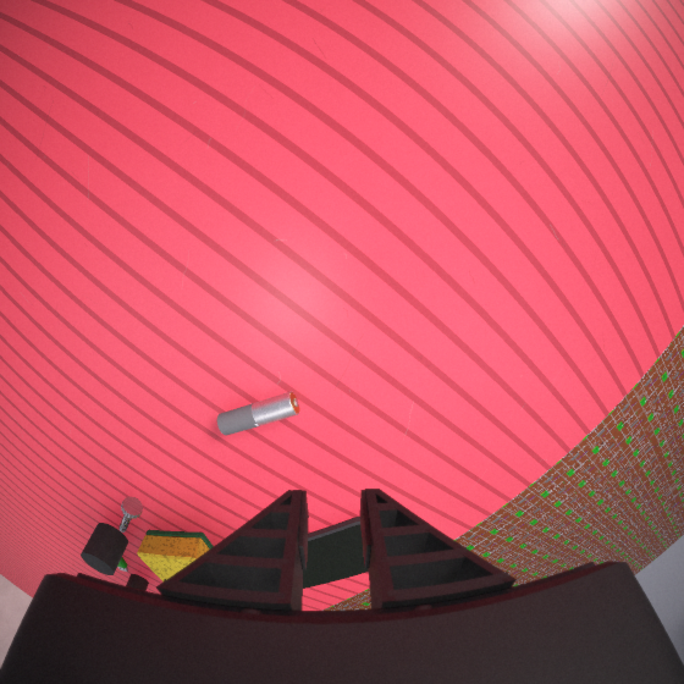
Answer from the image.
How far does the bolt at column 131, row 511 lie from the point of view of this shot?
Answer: From the lens, the bolt at column 131, row 511 is about 239 mm away.
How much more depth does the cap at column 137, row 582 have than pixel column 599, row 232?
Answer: The difference in camera distance, the cap at column 137, row 582 minus pixel column 599, row 232, is 143 mm.
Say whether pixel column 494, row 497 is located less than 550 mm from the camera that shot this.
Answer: yes
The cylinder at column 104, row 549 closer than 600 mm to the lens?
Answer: yes
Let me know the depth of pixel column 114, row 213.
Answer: Along the camera's viewing axis, pixel column 114, row 213 is 161 mm out.
